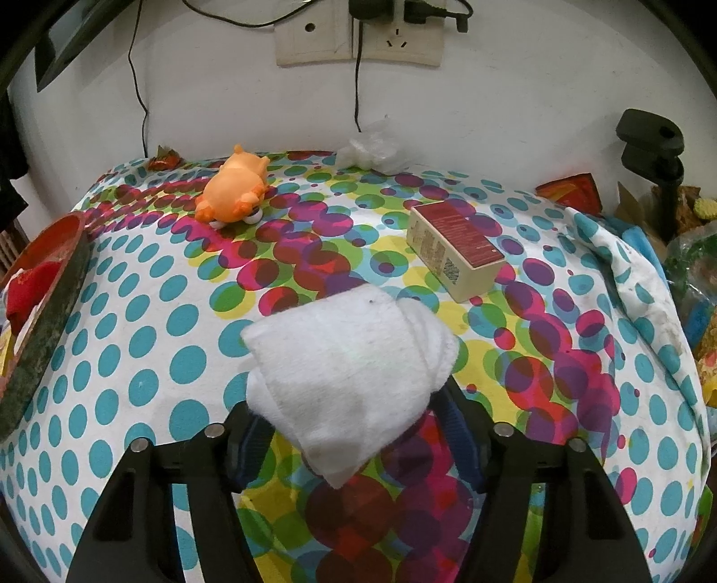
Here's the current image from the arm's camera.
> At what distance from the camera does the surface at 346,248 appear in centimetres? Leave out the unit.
18.0
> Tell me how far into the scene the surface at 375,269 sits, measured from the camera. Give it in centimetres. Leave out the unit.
16.8
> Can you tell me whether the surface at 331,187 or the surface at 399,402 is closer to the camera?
surface at 399,402
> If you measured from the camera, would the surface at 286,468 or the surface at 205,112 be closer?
surface at 286,468
